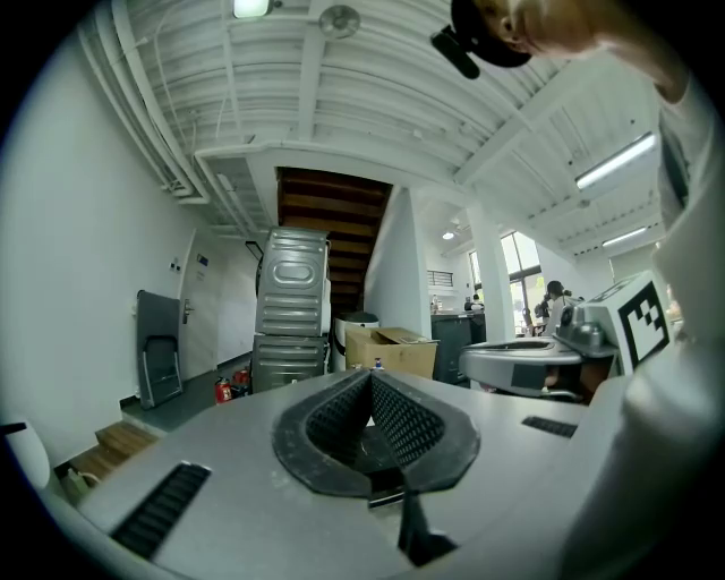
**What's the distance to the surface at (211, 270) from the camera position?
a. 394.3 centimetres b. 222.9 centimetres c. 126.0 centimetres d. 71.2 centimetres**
b.

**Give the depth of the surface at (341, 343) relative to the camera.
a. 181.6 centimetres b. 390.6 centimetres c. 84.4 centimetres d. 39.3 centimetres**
a.

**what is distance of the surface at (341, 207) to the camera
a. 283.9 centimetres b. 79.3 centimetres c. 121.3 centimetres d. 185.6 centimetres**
d.

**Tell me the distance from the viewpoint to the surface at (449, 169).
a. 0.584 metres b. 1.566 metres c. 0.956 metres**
b.

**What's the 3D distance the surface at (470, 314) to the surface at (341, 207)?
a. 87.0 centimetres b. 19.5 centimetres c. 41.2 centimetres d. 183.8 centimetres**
d.

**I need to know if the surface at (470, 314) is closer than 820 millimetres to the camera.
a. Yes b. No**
b.

